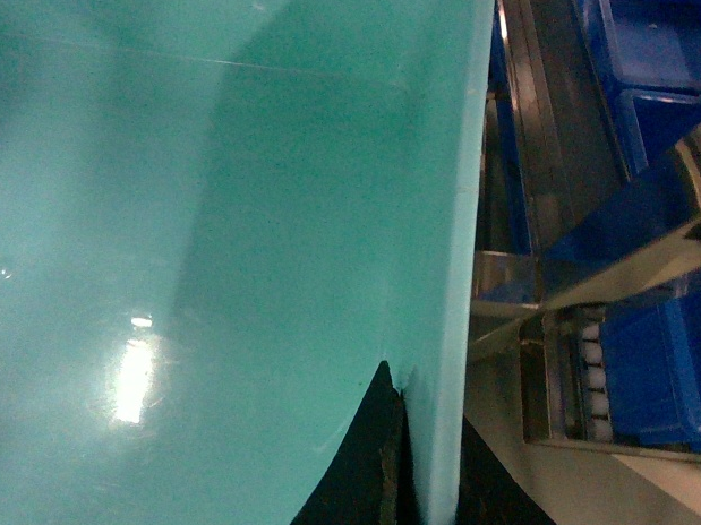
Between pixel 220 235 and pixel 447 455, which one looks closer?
pixel 447 455

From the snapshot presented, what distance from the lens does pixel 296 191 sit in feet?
0.600

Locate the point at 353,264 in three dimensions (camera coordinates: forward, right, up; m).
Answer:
(0.174, 0.001, -0.001)

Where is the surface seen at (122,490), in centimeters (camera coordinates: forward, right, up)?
(15.2, -7.7, -7.7)

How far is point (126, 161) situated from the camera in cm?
18.7

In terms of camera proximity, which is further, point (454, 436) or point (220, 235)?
point (220, 235)

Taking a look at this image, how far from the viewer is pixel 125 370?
16.4 cm

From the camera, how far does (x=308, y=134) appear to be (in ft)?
0.617

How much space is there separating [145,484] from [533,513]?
0.453 ft

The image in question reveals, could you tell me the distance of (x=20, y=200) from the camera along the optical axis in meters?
0.183

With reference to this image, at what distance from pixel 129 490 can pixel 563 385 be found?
59.9 cm

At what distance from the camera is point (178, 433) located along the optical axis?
6.20 inches

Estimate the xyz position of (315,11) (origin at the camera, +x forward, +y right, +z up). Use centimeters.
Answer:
(16.8, -1.3, 9.2)

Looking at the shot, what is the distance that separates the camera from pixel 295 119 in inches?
7.46

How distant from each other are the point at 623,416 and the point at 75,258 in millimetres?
635

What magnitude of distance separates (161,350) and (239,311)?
31 mm

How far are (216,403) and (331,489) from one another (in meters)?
0.107

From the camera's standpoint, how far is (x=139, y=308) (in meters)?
0.171

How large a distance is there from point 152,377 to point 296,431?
0.056 meters

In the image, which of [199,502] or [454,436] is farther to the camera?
[199,502]

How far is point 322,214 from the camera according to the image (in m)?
0.180
